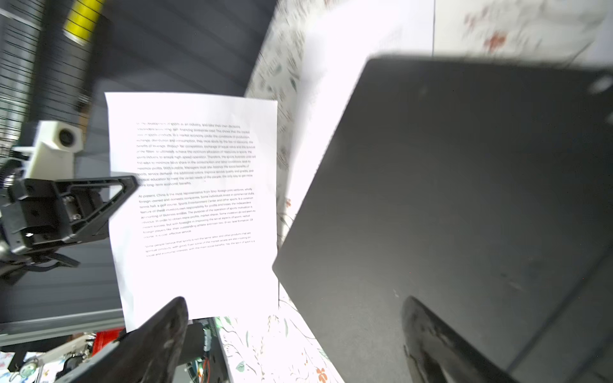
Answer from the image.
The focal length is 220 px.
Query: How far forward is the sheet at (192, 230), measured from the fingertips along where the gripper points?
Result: 171 mm
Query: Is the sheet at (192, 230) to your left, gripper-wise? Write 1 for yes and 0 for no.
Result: 1
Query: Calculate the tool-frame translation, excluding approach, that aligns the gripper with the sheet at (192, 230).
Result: left by 134 mm, down by 90 mm
